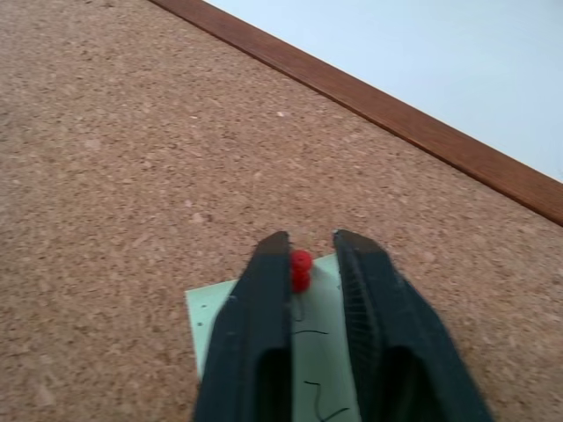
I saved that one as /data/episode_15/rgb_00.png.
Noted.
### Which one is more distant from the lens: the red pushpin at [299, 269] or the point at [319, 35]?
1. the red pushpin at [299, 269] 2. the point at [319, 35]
2.

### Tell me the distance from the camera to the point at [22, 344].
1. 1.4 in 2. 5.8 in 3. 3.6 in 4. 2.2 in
3.

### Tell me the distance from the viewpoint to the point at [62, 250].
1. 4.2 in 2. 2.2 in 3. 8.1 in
1.

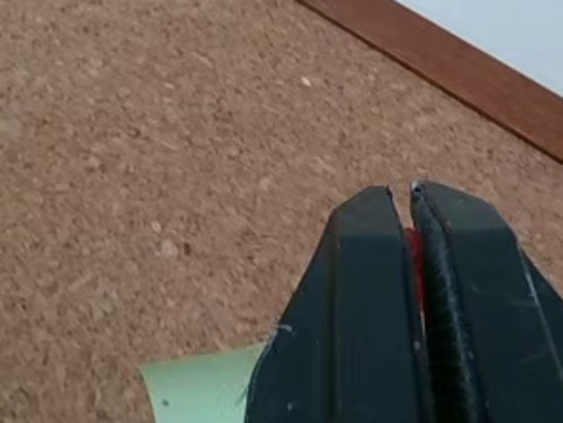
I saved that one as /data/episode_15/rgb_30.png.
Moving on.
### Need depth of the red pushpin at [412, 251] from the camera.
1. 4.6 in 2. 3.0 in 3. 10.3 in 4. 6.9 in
2.

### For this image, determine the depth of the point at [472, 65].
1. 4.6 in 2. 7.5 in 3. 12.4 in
2.

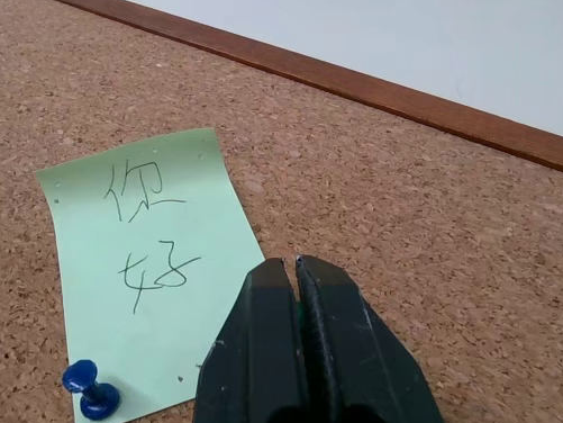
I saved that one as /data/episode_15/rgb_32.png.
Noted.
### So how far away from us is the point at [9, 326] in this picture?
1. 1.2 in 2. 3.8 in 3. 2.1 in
2.

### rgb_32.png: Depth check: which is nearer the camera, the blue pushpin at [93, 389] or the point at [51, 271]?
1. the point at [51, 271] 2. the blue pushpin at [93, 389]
2.

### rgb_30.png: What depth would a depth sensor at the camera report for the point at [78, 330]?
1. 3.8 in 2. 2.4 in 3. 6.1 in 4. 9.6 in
3.

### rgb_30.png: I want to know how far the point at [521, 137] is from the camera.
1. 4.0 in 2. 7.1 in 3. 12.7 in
2.

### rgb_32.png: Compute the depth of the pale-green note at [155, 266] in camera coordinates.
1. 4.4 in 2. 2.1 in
1.

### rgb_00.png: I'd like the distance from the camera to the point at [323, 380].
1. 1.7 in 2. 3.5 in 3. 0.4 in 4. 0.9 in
2.

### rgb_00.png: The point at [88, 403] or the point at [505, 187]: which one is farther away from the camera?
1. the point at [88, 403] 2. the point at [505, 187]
2.

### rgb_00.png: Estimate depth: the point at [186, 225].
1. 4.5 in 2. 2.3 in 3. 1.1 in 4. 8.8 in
1.

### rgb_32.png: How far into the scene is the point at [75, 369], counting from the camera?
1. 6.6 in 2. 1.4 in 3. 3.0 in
3.

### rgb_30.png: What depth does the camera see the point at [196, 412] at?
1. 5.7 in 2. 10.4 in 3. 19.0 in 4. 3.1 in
1.

